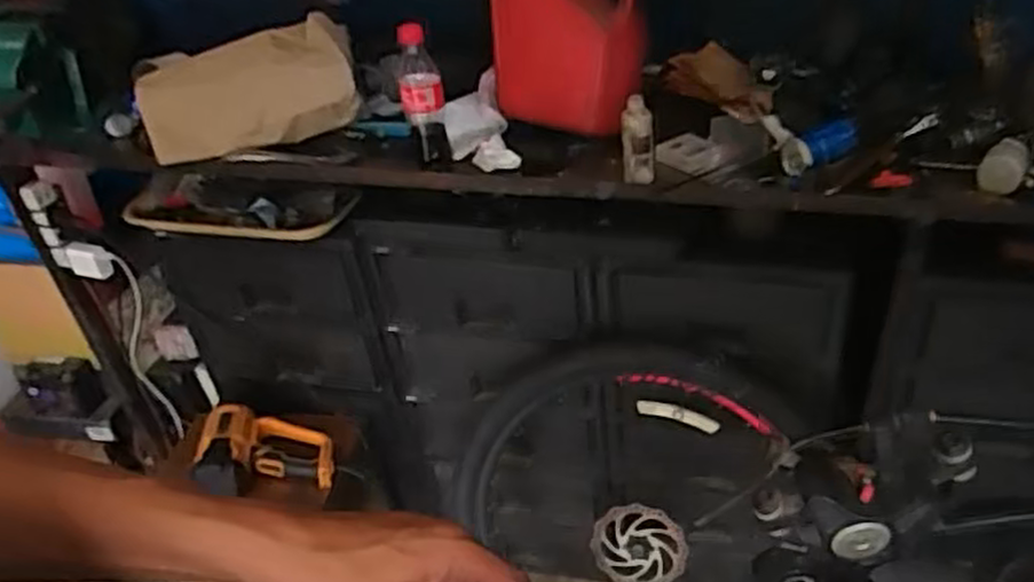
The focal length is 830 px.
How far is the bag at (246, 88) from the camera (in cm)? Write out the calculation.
Opposite edges: (143, 126), (353, 63)
True size ≈ 32.0 cm
Size in pixels = √((353 − 143)² + (126 − 63)²) = 219 px
Distance = focal length × true size ÷ size in pixels = 830 × 32.0 ÷ 219 = 121.3 cm
